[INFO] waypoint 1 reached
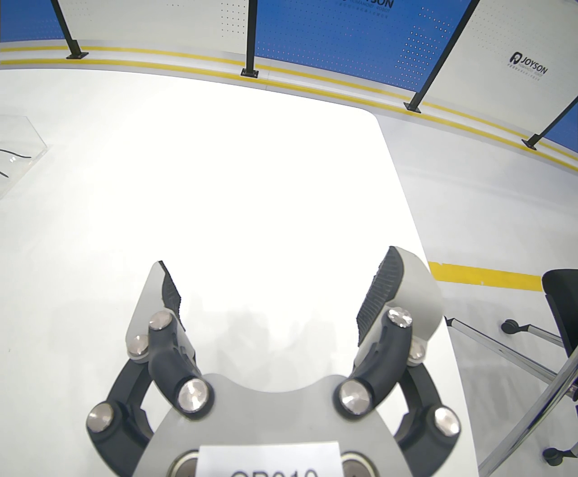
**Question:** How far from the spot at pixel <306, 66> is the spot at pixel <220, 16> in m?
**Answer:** 0.72 meters

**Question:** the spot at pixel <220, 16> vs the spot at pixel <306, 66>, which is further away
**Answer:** The spot at pixel <306, 66>

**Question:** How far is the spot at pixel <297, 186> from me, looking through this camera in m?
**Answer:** 0.29 meters

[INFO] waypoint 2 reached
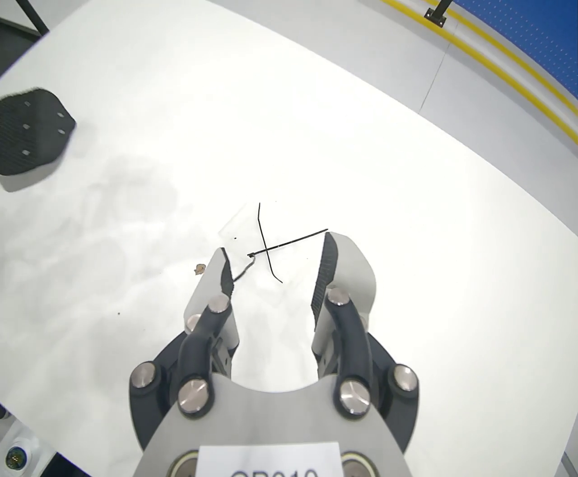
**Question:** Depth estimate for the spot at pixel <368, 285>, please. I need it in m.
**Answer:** 0.09 meters

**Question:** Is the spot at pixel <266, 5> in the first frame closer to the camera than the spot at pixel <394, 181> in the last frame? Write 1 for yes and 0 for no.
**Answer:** 0

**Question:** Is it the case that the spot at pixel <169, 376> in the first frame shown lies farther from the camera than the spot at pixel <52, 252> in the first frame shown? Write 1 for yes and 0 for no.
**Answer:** 0

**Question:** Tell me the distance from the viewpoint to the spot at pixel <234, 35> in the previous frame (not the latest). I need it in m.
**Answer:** 1.53 meters

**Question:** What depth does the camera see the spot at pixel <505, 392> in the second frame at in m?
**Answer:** 0.25 meters

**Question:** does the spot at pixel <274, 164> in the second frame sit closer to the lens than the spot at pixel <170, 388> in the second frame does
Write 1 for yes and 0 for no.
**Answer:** 0

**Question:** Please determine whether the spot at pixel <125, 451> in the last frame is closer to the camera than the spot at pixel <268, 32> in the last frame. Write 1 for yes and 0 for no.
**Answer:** 1

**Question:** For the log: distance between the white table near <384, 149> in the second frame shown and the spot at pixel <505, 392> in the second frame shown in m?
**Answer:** 0.35 meters

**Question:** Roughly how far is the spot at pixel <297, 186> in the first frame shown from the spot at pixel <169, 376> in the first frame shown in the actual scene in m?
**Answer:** 0.25 meters

